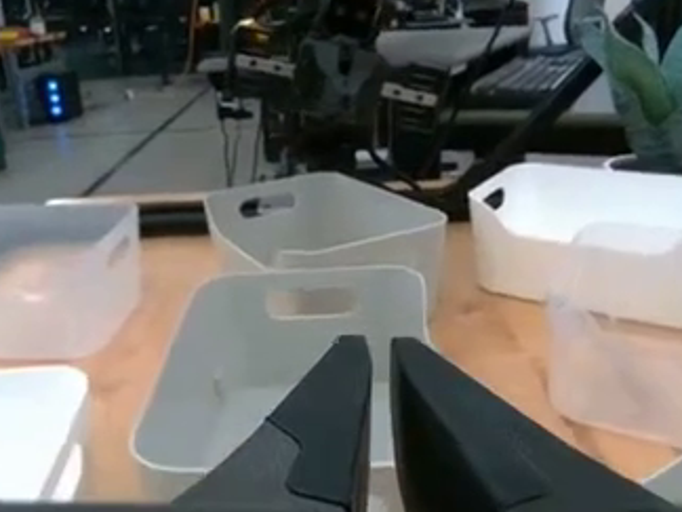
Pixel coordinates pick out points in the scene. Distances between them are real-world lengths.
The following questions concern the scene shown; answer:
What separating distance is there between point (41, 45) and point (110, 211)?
5.298 meters

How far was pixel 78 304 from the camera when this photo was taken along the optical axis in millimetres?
491

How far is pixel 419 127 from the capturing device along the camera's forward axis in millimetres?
599

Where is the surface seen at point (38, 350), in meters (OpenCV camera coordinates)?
(-0.225, 0.070, 0.495)

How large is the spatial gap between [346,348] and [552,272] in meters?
0.474

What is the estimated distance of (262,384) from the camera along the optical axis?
1.436ft

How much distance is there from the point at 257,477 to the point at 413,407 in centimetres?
2.7

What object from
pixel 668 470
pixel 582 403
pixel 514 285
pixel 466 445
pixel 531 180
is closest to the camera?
pixel 466 445

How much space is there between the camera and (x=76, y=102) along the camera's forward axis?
17.805ft

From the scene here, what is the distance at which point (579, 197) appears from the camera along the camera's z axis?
642mm

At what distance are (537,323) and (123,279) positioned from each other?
0.332 m

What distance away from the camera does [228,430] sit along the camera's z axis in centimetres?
38.8

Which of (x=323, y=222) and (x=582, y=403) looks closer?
(x=582, y=403)

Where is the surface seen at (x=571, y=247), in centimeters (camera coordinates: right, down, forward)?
(17.6, -0.6, 53.1)

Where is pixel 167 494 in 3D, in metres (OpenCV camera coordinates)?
(-0.066, 0.091, 0.256)

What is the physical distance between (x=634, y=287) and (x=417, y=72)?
0.803 ft

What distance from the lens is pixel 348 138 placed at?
0.747 metres

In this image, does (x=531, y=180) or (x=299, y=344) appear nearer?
(x=299, y=344)

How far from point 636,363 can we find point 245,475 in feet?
1.485

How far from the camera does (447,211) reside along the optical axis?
76.8 centimetres

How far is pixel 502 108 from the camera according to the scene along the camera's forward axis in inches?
39.32

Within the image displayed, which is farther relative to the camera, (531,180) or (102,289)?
(531,180)

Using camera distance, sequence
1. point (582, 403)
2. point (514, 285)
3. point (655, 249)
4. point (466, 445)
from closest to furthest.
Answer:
point (466, 445) → point (582, 403) → point (655, 249) → point (514, 285)
